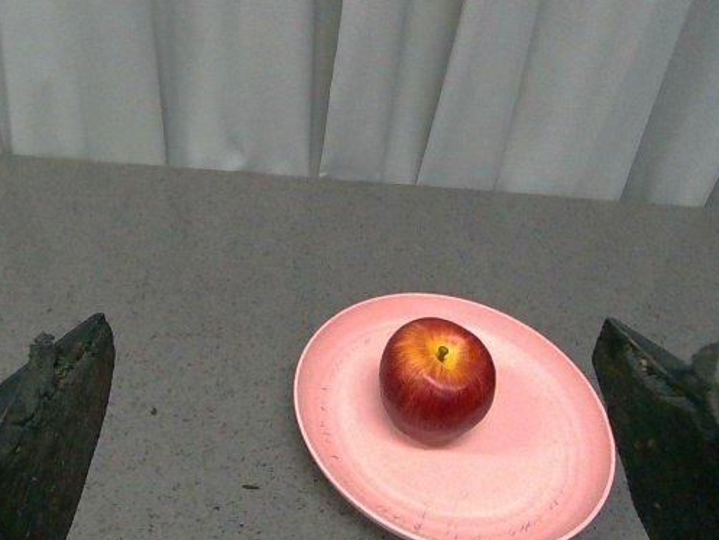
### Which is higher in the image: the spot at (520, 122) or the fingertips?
The spot at (520, 122) is higher in the image.

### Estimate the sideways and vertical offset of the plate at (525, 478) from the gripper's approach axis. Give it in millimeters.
Move 147 millimeters to the right and 275 millimeters down.

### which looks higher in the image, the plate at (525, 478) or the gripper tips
The gripper tips are higher in the image.

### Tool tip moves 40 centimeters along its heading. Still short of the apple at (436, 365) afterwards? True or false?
false

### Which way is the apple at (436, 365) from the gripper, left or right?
Confirmed: right.

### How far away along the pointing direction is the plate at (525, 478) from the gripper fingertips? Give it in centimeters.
Approx. 17.4 centimeters.

